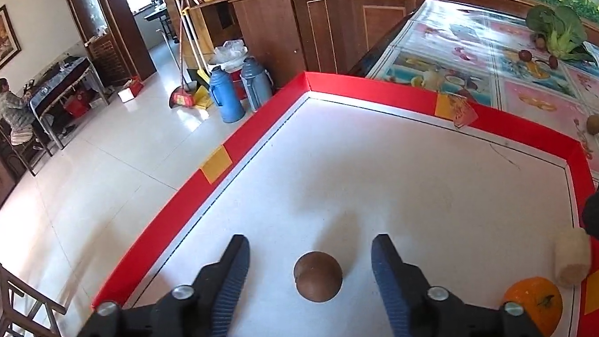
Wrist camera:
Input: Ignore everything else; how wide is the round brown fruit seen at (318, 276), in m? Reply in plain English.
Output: Around 0.023 meters across.
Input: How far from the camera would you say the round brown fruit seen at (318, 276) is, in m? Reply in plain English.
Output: The depth is 0.117 meters.
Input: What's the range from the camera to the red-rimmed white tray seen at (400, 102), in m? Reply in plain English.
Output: Its depth is about 0.217 meters.
